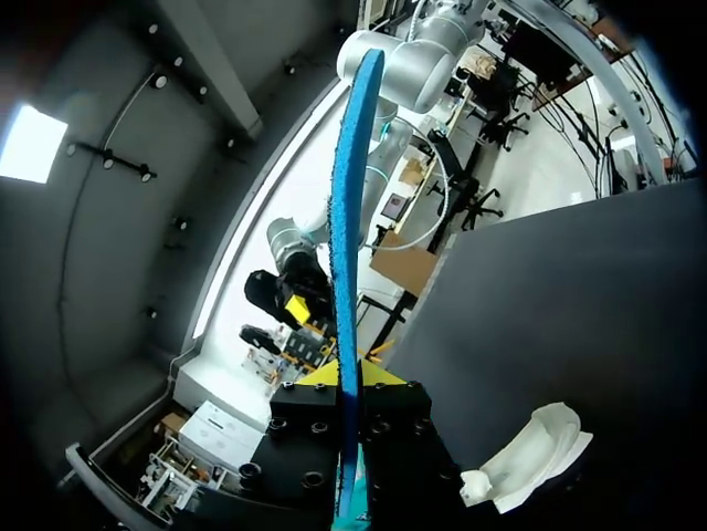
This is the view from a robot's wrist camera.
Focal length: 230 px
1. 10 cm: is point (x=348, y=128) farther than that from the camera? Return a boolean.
False
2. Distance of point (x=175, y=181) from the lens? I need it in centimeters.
~206 cm.
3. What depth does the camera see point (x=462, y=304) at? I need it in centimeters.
~64 cm.
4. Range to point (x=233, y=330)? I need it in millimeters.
~3231 mm.
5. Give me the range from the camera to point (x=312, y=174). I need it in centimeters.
~318 cm.
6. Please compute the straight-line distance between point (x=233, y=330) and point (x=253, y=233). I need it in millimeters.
~1517 mm.
